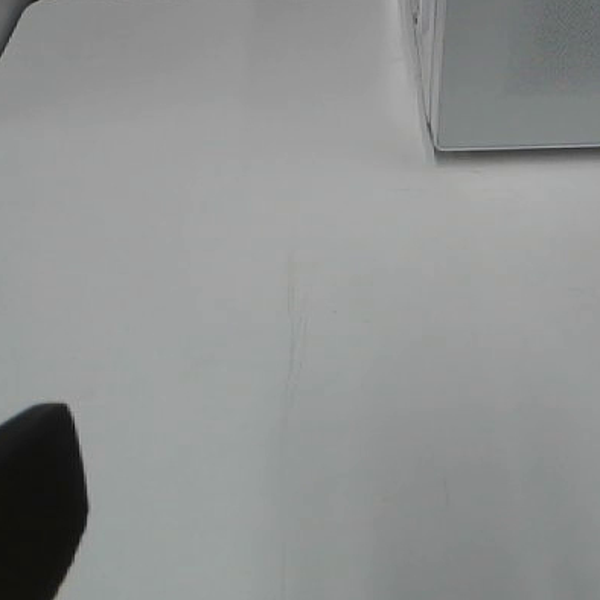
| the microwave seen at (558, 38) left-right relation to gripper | right |
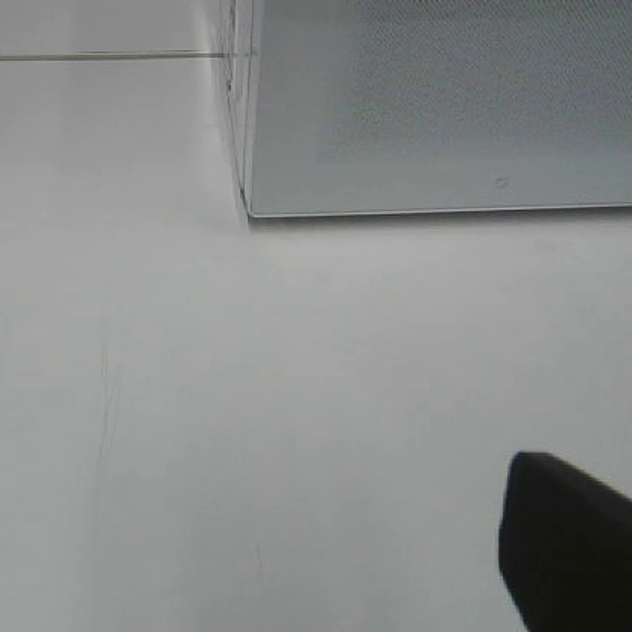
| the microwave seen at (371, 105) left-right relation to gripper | right |
